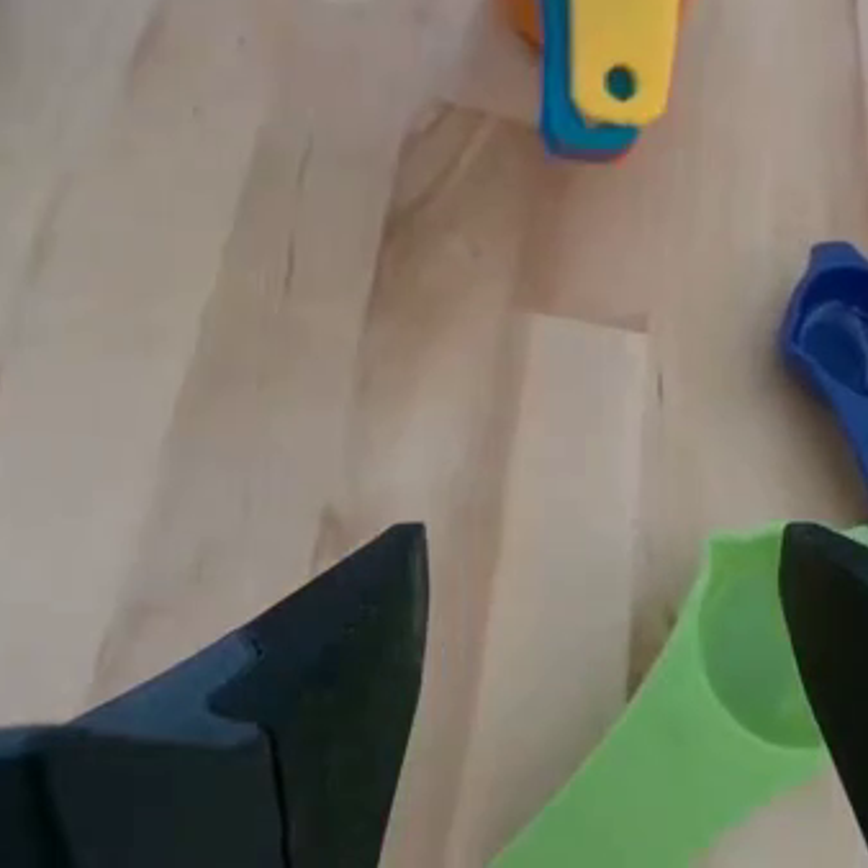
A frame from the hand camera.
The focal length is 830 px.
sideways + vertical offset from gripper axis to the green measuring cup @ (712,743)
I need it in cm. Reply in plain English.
The alignment correction needed for the green measuring cup @ (712,743) in the gripper frame is 3.4 centimeters right and 10.0 centimeters down.
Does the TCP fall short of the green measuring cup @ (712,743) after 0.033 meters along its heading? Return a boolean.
true
